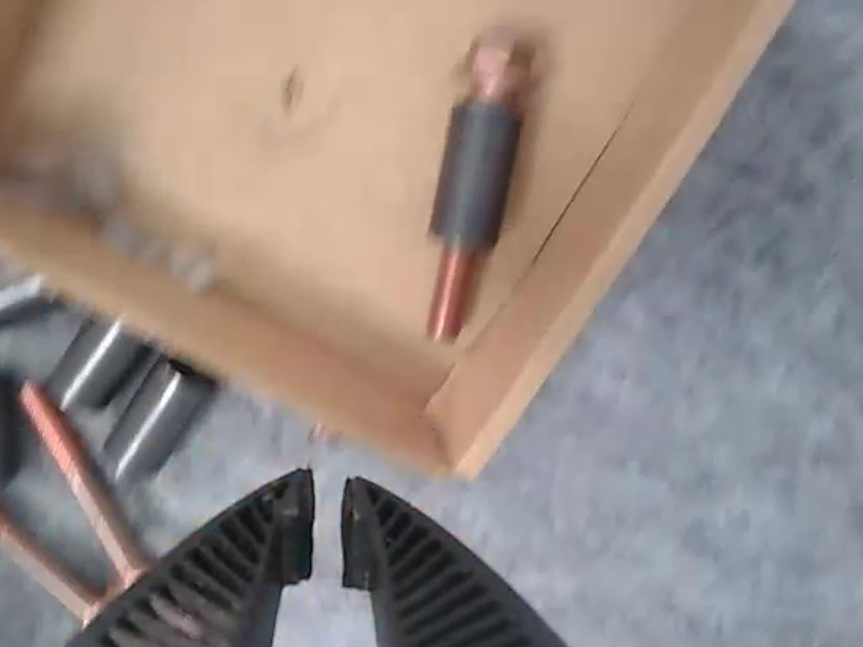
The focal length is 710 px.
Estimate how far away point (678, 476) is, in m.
0.22
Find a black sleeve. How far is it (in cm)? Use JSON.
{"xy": [478, 176], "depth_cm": 18.6}
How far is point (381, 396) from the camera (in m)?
0.20
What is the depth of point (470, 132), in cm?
18.5
